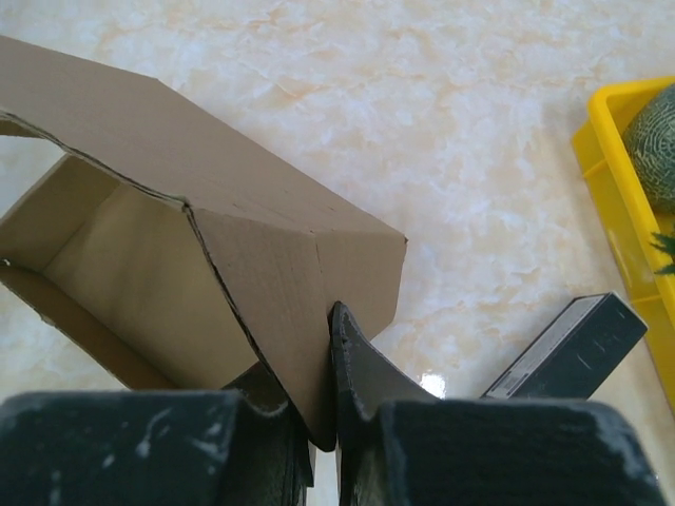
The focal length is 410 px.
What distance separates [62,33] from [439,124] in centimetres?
39.8

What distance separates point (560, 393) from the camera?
11.99 inches

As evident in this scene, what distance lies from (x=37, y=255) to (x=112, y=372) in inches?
5.24

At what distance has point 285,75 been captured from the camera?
42.0cm

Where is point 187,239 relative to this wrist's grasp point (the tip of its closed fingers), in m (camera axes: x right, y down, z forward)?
(-0.128, -0.035, 0.213)

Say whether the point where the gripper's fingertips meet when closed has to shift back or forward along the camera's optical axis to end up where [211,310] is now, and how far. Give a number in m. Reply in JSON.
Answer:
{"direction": "forward", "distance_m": 0.201}

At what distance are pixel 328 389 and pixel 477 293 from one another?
0.30 m

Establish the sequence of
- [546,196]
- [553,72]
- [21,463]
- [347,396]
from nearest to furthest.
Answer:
[21,463] < [347,396] < [546,196] < [553,72]

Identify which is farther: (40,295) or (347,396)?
(40,295)

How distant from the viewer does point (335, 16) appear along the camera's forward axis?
0.44 m

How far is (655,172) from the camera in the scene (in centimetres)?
33.6

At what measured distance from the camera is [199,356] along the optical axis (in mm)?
341

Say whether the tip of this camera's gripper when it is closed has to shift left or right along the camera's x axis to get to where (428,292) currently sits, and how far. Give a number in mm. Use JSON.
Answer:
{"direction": "right", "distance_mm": 85}

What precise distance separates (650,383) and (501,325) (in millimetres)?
136

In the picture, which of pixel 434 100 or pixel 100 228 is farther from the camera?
pixel 434 100

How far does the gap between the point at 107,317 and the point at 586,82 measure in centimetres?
52.4

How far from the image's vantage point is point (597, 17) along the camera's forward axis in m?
0.46

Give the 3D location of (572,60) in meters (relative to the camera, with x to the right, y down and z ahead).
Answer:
(0.253, -0.211, 0.440)

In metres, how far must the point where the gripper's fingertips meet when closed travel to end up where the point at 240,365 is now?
0.22

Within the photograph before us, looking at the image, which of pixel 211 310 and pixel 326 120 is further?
pixel 326 120

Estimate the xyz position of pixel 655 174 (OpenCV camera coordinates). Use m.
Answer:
(0.262, -0.068, 0.336)

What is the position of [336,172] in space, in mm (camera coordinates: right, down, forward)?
(0, -80, 395)

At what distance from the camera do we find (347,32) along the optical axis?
437 millimetres

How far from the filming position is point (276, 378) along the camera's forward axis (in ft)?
0.27

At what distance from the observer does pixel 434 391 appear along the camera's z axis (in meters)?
0.35

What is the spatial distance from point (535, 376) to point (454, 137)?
23.4cm

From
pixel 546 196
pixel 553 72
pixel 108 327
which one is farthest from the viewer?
pixel 553 72
